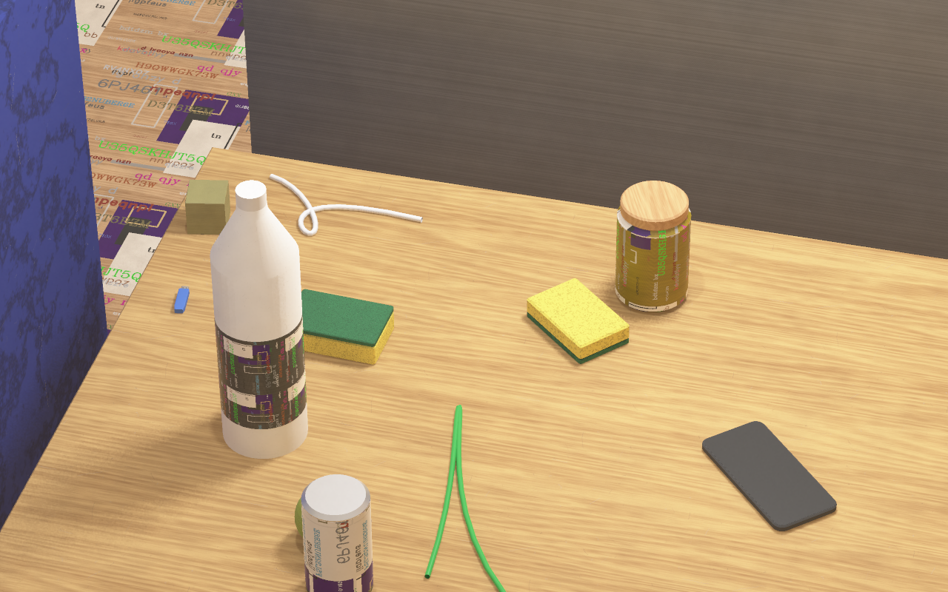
- How far is the phone near (769, 476) from where the picture was taken? Roughly is fine.
- 329 cm
- How far is the can near (337, 535) from where the picture was taken? Roughly is fine.
- 309 cm
- How far is the sponge near (578, 320) from where the picture was taken? Roughly is fine.
- 346 cm
